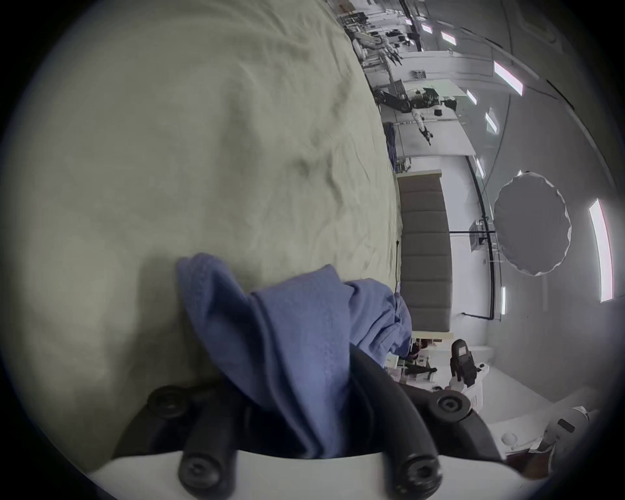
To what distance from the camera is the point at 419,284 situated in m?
1.039

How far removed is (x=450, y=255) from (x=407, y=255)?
0.297m

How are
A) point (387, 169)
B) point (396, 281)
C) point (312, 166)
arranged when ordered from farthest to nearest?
point (396, 281) > point (387, 169) > point (312, 166)

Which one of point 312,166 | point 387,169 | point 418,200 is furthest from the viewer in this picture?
point 418,200

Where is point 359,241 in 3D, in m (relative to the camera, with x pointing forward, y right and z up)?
(0.232, 0.060, 0.012)

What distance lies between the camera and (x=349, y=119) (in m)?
0.218

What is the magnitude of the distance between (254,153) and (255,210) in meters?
0.028

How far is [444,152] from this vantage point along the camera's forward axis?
2.147m

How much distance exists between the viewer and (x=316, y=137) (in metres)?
0.129

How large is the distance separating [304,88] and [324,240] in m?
0.126

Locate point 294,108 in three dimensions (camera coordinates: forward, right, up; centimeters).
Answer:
(9.9, -1.2, 9.4)

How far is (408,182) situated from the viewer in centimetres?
125.0

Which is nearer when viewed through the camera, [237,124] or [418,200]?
[237,124]

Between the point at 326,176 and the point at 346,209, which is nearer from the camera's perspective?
the point at 326,176

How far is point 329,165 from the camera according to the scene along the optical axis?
150mm

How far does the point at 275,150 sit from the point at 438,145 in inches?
134.16

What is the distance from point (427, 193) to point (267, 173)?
4.694 feet

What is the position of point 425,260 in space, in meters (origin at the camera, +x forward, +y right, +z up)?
(1.055, 0.735, -0.064)

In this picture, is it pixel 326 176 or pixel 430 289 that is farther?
pixel 430 289

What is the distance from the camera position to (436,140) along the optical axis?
2.279 meters

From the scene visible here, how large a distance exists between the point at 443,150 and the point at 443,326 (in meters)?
2.717

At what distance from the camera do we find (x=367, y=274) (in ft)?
0.913

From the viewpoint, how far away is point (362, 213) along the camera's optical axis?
24.8 cm
